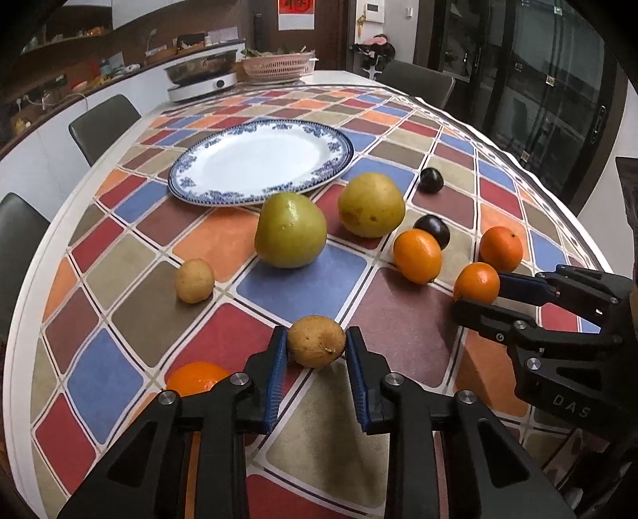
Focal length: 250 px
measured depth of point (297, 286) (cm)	15.8
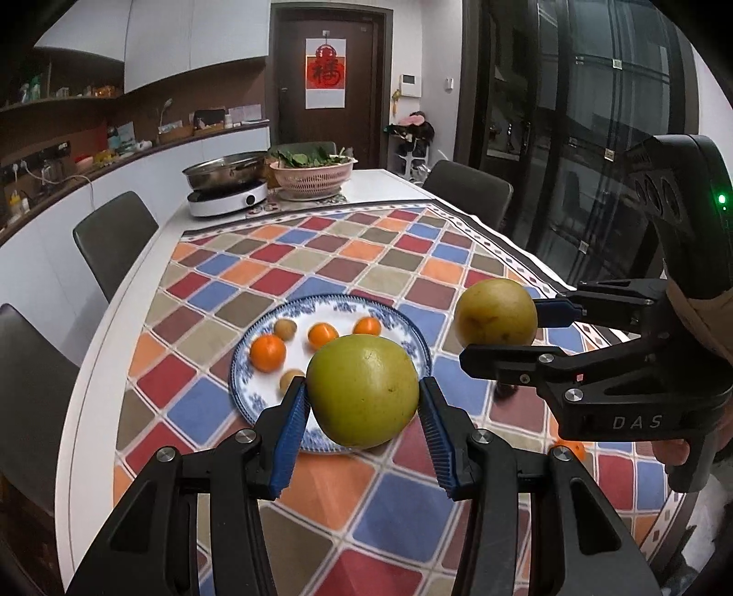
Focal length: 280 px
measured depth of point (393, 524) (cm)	17.5
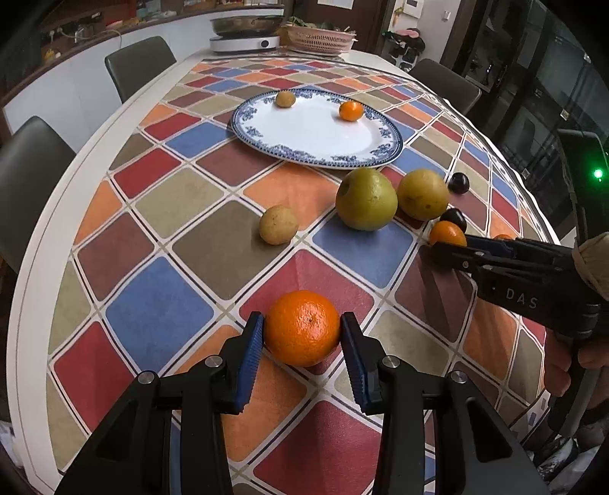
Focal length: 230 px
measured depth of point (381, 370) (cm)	7.4
